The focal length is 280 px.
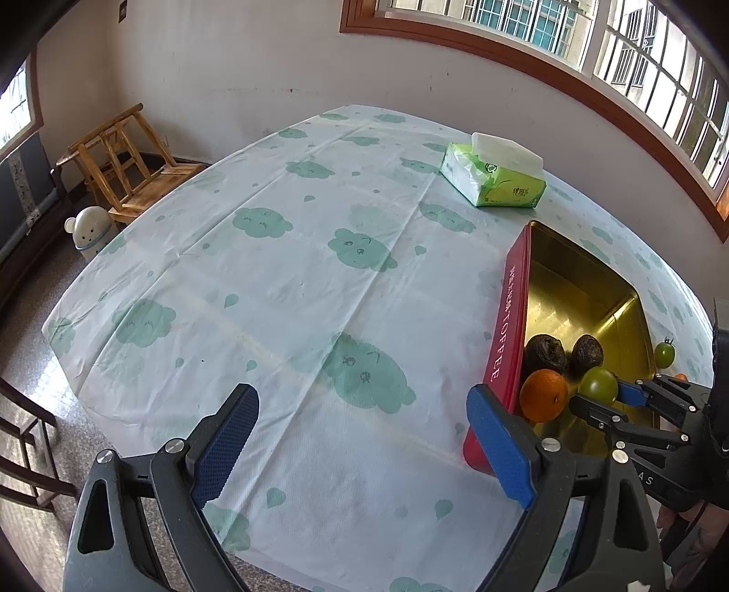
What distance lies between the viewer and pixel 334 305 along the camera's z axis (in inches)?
8.32

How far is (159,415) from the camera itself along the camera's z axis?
14.3 centimetres

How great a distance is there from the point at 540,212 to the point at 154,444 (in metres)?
0.529

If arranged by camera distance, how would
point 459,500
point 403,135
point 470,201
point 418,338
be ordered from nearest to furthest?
point 459,500, point 418,338, point 470,201, point 403,135

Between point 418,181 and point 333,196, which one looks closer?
point 333,196

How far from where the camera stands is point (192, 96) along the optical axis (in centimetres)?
95.1

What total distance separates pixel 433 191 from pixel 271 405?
311mm

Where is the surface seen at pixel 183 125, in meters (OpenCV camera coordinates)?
(-1.039, -1.070, 1.120)

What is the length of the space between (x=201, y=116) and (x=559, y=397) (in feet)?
5.599

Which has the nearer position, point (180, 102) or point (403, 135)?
point (403, 135)

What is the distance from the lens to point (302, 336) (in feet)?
0.634

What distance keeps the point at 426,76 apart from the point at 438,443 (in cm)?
91.0

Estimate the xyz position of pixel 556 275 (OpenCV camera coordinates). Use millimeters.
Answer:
(214, -37, 255)

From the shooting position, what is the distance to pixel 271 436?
151 mm

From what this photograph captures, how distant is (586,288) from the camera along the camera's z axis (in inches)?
9.70

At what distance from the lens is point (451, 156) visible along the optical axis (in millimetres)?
332

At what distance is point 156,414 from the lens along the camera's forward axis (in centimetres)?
14.3

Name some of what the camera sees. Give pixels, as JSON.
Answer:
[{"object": "small white bear-shaped bin", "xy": [89, 232]}, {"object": "speckled stone floor", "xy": [27, 355]}, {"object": "slatted wooden chair", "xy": [127, 155]}]
